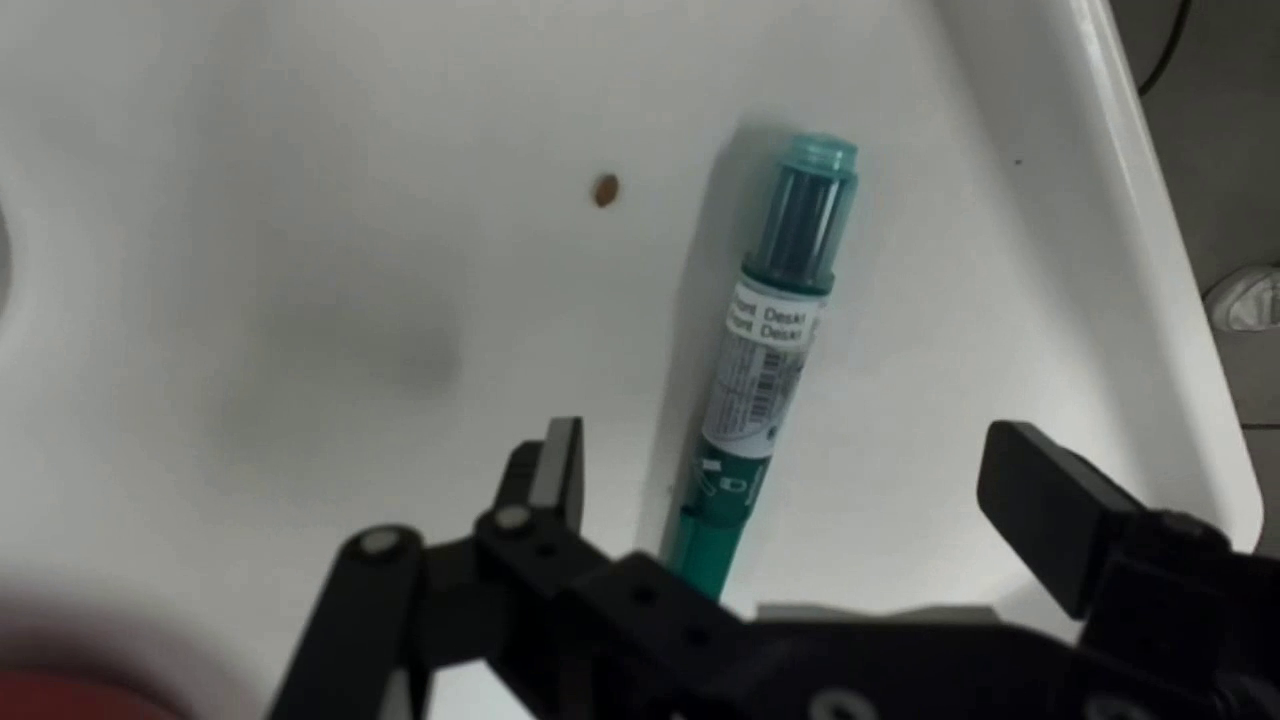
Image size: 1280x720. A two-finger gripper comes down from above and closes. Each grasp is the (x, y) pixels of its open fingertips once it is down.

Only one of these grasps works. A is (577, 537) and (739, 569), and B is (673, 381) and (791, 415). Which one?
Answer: B

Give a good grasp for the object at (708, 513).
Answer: [[670, 353], [816, 382]]

